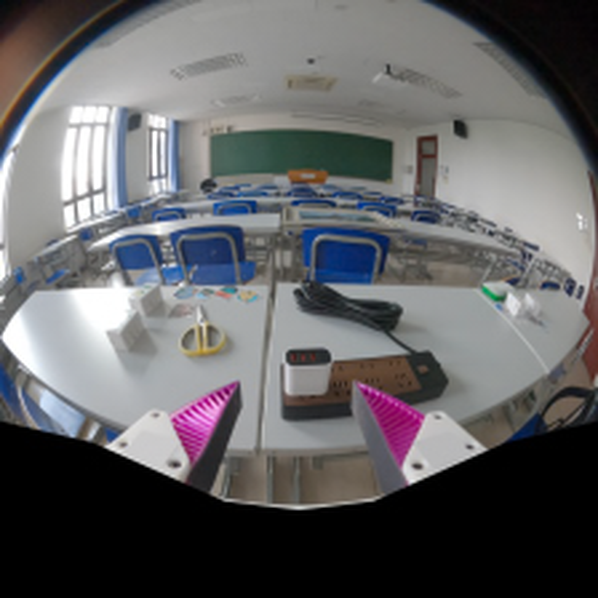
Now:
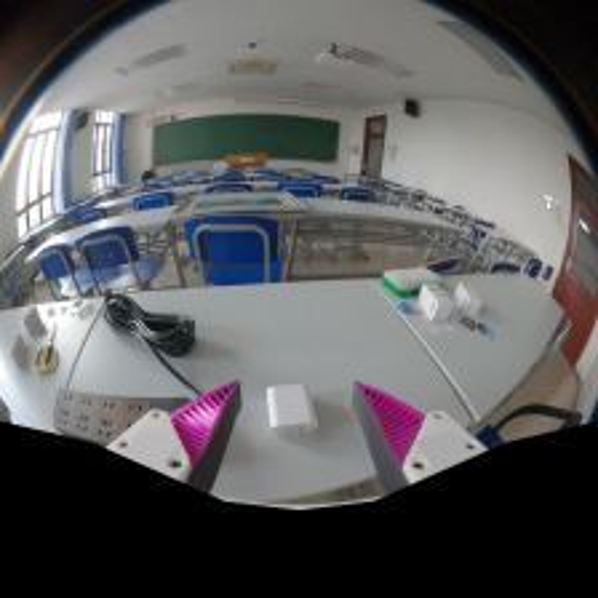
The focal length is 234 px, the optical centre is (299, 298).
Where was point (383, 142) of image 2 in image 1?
[435, 163]
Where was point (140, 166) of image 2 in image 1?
[197, 175]
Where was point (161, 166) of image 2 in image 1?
[220, 177]
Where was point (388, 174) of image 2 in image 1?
[441, 196]
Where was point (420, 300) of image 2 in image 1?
[506, 303]
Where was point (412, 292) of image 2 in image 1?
[501, 297]
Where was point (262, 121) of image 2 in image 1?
[319, 138]
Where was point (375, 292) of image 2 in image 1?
[479, 296]
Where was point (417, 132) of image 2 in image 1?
[467, 153]
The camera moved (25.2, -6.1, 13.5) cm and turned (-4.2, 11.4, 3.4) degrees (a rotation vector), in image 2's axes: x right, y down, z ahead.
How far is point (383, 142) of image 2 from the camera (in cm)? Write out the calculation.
In image 1: (435, 163)
Lens distortion: too large to triangulate
Depth ~ 493.0 cm
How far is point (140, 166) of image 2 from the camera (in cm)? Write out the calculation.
In image 1: (197, 175)
Lens distortion: too large to triangulate
Depth ~ 471.0 cm
